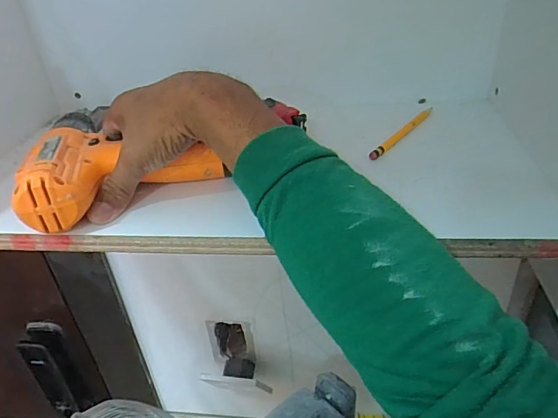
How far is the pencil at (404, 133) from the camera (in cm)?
44.9
